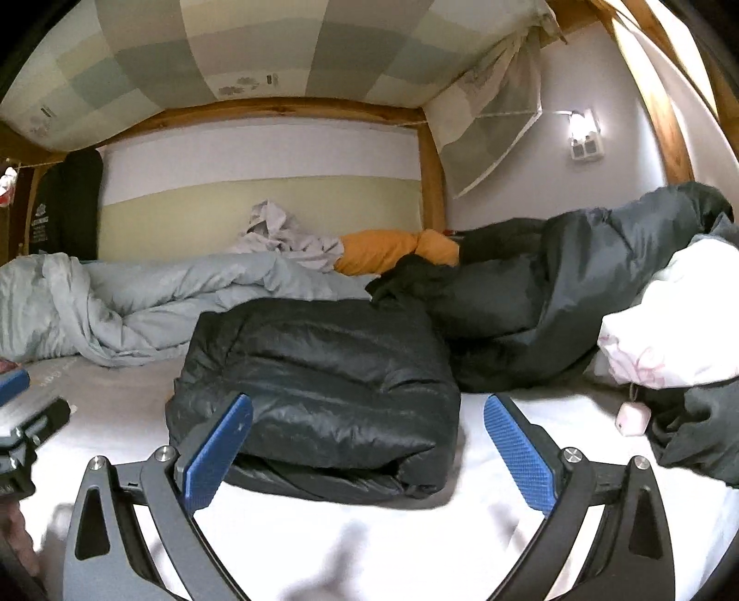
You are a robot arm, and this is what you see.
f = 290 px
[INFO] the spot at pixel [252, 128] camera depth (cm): 92.0
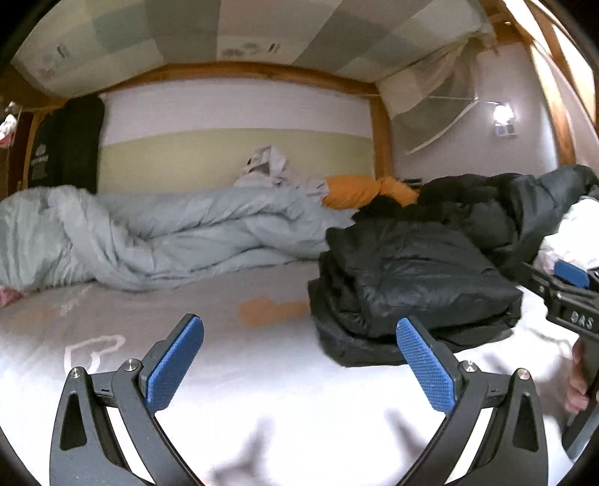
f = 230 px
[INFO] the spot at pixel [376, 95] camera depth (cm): 105.0
